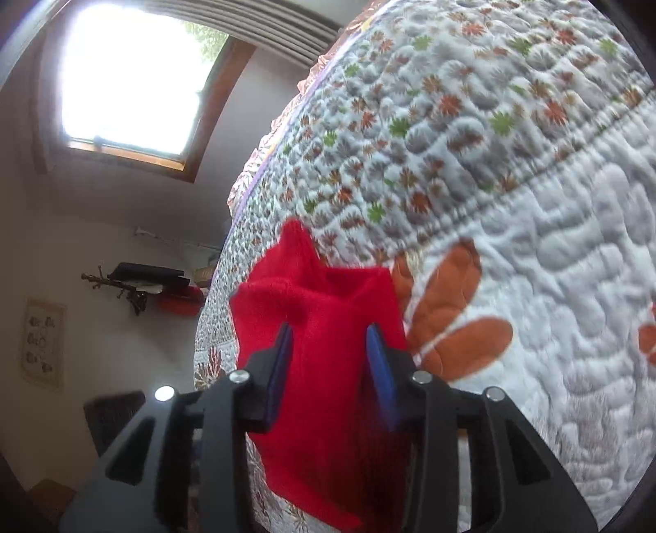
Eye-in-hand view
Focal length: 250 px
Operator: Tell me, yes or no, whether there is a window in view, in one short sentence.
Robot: Yes, there is a window in view.
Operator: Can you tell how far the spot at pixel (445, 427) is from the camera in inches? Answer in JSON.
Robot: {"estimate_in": 2.2}
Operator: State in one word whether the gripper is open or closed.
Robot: Open
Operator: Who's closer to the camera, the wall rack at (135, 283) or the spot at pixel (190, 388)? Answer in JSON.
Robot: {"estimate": "wall rack at (135, 283)"}
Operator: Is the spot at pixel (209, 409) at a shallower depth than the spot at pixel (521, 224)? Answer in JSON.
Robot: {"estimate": true}
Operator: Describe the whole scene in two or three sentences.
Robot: A two-fingered black gripper reaches over a piece of red cloth lying on a pale quilted bedspread with floral and leaf patterns. Behind the bed, a bright wood-framed window is set in the upper wall or ceiling. Some items hang on the wall to the left, near a small framed or printed picture.
